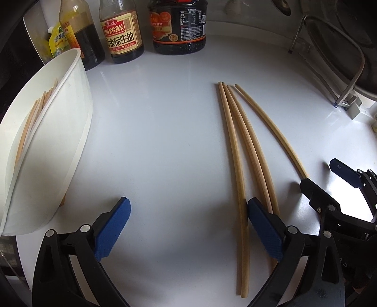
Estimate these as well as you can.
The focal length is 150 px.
| the white counter near 165,141 depth estimate (m) | 0.14 |
| less depth (the surface at 279,132 vs the surface at 196,94) | surface at 279,132 |
| sensor-to-surface at 158,211 distance (m) | 0.11 |
| depth margin the surface at 105,116 over the surface at 130,155 (m) | 0.02 |
| measured distance the white counter near 165,141 to the surface at 105,116 (m) | 0.09 |
| the surface at 312,168 vs the surface at 87,72 nearer | surface at 312,168 |
| real distance the surface at 279,132 to the surface at 158,211 (m) | 0.15 |
